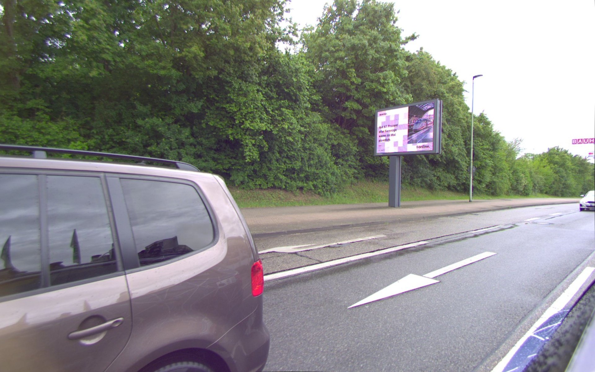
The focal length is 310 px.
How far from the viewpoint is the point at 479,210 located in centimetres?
1826

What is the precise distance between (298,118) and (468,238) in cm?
1219

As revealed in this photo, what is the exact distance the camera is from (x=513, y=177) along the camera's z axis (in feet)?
139

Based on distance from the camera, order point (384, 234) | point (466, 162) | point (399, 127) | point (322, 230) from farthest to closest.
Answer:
point (466, 162) → point (399, 127) → point (322, 230) → point (384, 234)

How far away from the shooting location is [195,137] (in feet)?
51.8

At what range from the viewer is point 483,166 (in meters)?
35.0

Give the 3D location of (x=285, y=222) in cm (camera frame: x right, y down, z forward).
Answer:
(-26, 133, 1071)

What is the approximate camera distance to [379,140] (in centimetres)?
1882

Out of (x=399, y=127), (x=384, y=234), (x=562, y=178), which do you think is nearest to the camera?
(x=384, y=234)

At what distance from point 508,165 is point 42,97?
4785 cm

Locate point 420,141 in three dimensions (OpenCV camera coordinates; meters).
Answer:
(6.96, -2.17, 16.89)

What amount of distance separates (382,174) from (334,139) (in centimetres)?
629

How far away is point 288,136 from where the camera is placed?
1581 cm

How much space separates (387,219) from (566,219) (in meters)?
8.97

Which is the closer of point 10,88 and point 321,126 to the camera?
point 10,88

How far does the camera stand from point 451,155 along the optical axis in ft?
93.6

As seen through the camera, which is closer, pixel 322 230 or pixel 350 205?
pixel 322 230

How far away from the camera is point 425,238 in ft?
28.8

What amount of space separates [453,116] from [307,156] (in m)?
18.2

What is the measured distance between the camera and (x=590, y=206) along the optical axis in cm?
2217

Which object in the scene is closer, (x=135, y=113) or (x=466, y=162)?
(x=135, y=113)

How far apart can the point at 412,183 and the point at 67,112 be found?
89.3 feet

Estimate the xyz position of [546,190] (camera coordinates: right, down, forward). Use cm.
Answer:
(4491, 138, 5466)
